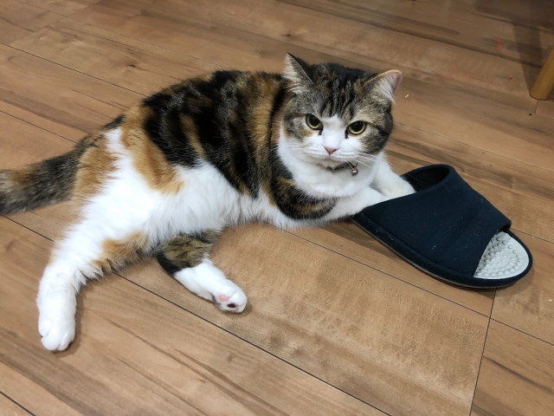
How far does the camera sit from the slipper at pixel (x=449, y=230)? A rough figure will do. Tell me briefly.
About 0.68 m.

How far is point (x=20, y=180) from the slipper at pixel (x=449, y=230)? A rough figure will do. Tell me briefly.
My estimate is 0.56 m.

What distance separates point (x=189, y=157) from point (x=130, y=210)? A rough figure will do. Tell me briefly.
roughly 0.10 m

